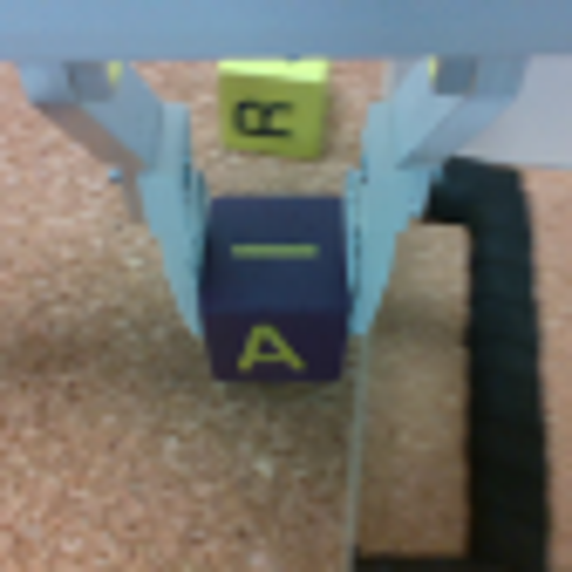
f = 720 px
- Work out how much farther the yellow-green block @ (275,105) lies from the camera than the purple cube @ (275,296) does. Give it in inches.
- 1.9 inches
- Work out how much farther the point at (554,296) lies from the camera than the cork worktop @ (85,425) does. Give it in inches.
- 8.0 inches
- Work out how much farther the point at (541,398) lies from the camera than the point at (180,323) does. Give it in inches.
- 2.3 inches
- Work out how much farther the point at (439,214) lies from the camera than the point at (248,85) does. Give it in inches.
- 4.7 inches
